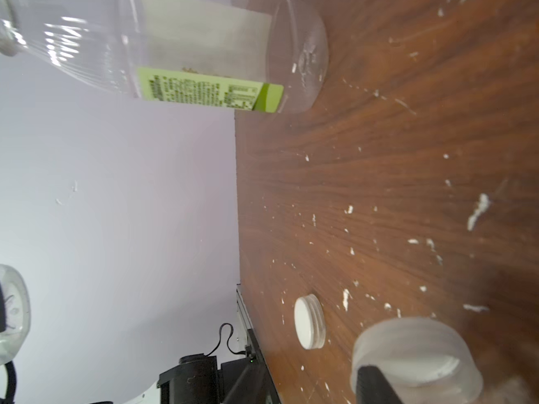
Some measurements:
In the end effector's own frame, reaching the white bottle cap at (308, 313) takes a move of 0.7 cm right, 7.1 cm down and 10.6 cm forward.
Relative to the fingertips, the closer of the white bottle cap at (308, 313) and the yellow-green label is the white bottle cap.
